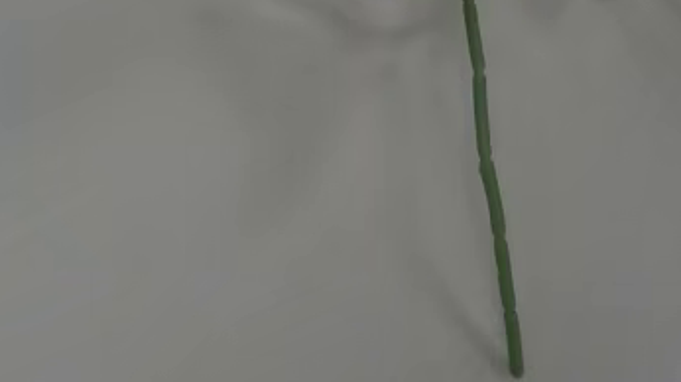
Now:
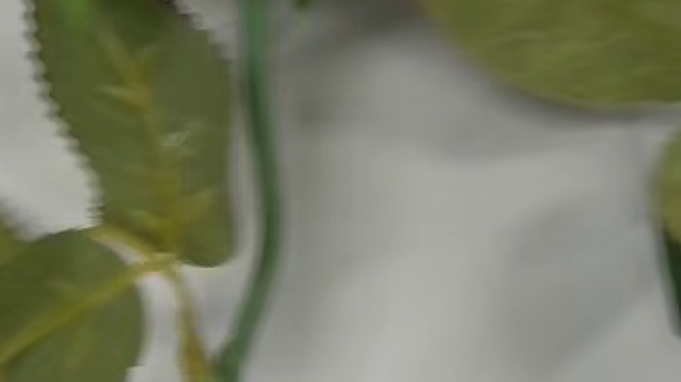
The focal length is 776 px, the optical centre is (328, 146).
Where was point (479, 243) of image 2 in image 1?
out of view
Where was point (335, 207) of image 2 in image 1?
out of view
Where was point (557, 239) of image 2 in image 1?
out of view
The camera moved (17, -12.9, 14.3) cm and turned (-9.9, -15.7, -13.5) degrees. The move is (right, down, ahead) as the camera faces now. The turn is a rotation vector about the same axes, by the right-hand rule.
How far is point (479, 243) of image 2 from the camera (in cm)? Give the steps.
Match in image 1: out of view, so can't triangulate
Depth: about 16.3 cm
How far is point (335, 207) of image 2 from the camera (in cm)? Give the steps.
Match in image 1: out of view, so can't triangulate
Depth: about 16.1 cm
